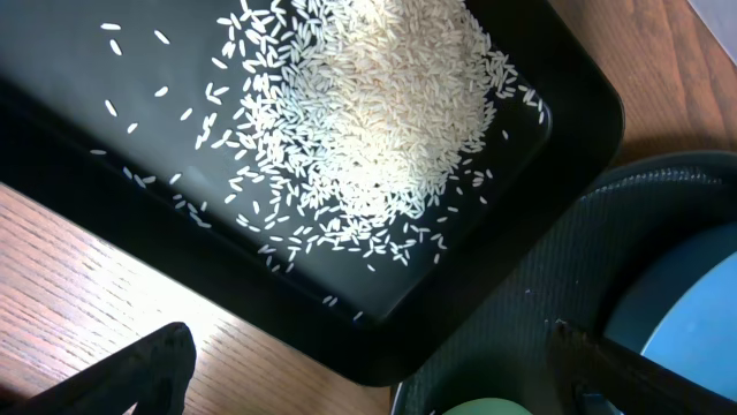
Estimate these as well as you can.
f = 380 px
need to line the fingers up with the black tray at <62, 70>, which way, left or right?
Easy: left.
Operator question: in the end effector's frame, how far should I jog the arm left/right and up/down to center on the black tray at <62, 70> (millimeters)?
Move 131mm left and 55mm up.
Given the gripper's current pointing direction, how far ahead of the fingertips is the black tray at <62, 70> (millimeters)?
The black tray at <62, 70> is 96mm ahead.
